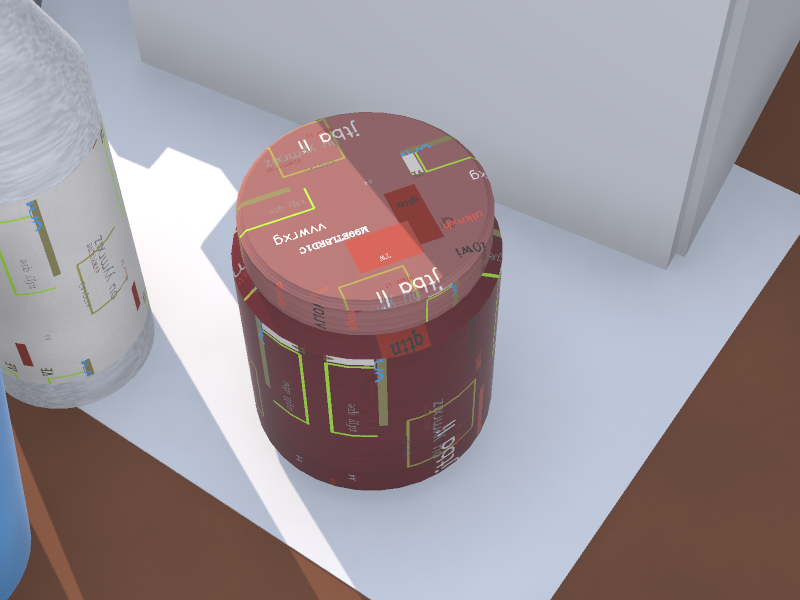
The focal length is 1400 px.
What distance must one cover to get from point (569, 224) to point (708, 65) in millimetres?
100

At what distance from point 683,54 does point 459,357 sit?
4.44 inches

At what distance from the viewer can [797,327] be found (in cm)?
47.5

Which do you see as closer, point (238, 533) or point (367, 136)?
point (367, 136)

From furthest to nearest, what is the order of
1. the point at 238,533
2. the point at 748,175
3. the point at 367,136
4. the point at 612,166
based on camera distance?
1. the point at 748,175
2. the point at 612,166
3. the point at 238,533
4. the point at 367,136

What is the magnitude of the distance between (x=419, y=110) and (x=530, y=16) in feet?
0.233

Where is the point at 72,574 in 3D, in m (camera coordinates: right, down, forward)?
(-0.099, 0.083, 0.423)

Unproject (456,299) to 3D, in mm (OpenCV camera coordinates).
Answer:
(15, 0, 373)

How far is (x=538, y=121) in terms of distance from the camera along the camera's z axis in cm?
46.5

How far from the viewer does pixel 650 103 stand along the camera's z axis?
1.422ft

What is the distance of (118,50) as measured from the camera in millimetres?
556

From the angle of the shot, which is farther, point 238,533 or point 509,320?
point 509,320

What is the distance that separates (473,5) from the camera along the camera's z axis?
44.0 cm

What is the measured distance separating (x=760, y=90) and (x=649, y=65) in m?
0.098

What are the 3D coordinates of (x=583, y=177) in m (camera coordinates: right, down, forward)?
(0.062, -0.041, 0.474)

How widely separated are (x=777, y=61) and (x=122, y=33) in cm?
25.5

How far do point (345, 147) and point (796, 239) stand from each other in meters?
0.189

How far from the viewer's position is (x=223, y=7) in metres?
0.502

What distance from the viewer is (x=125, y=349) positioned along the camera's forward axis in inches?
17.75

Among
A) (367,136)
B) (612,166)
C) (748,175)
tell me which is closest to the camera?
(367,136)

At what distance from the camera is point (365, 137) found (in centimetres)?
39.4

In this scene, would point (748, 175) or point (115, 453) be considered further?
point (748, 175)

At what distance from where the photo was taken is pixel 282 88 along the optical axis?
520mm
